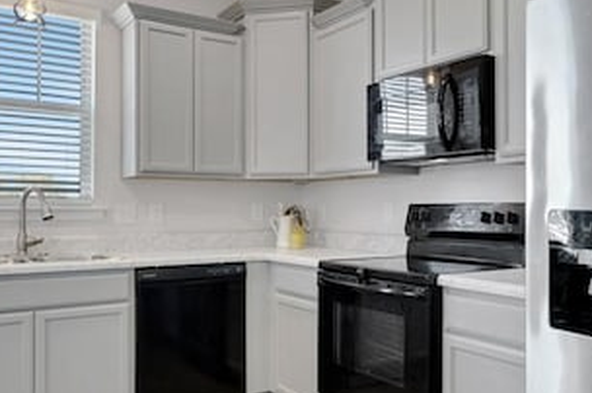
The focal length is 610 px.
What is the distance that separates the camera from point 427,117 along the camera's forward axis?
9.50ft

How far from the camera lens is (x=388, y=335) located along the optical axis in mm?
2616

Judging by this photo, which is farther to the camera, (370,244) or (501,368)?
(370,244)

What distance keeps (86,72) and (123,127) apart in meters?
0.40

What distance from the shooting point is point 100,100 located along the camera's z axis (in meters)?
3.84

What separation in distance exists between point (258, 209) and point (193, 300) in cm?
111

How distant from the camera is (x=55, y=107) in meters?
3.72

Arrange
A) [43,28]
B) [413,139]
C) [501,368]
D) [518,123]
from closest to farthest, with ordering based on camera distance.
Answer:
[501,368], [518,123], [413,139], [43,28]

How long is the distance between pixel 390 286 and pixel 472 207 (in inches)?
26.7

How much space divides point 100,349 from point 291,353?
3.35 feet

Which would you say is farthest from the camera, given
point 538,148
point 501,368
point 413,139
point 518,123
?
point 413,139

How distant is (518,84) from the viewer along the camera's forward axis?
2492 mm

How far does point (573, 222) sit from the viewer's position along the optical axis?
160 centimetres

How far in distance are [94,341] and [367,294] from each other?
1448mm

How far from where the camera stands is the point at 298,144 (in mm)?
3916

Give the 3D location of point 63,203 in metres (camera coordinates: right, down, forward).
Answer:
(-1.38, 0.04, 3.68)

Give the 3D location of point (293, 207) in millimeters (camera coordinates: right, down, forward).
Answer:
(-14, 78, 4369)

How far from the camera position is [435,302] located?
2.35 m

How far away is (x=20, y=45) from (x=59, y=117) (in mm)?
460

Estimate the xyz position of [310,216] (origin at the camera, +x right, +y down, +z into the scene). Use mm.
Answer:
(112, 148, 4371)

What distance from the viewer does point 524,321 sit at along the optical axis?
1995mm

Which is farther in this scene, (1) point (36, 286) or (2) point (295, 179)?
(2) point (295, 179)

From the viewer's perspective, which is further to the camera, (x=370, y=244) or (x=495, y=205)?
(x=370, y=244)
